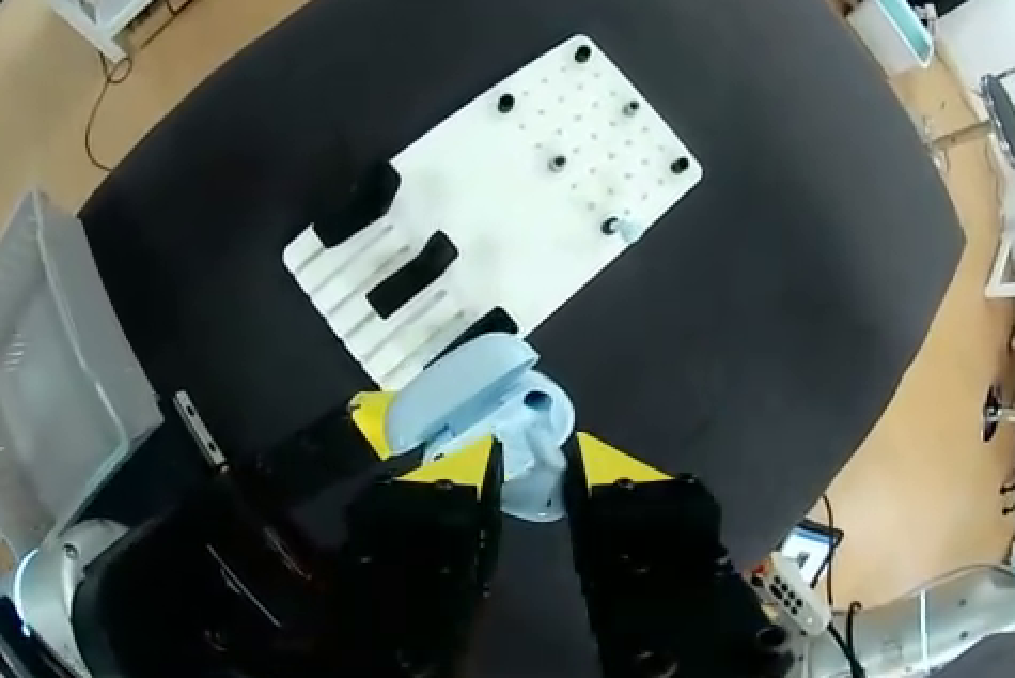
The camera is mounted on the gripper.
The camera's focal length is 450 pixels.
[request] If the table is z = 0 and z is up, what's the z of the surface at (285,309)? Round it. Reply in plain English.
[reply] Its height is 0 in.
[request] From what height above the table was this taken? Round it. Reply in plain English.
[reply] It's 13 in up.
